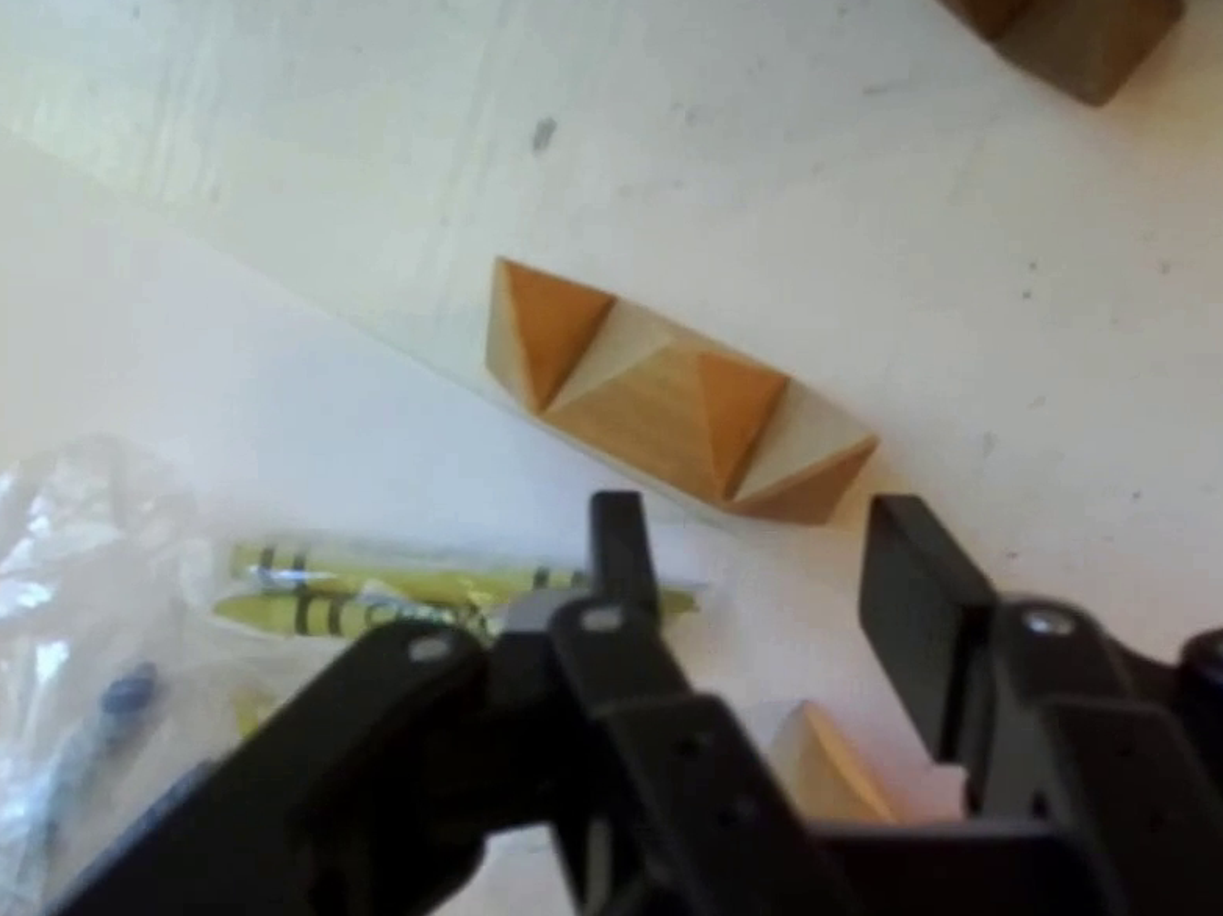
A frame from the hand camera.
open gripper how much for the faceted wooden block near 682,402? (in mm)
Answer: 24 millimeters.
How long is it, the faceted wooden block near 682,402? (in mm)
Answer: 62 millimeters.
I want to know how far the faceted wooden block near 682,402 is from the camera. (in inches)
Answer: 6.8 inches.
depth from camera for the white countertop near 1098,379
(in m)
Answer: 0.177 meters.
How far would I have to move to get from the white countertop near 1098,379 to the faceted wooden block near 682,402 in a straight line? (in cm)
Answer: 6.5 centimeters.
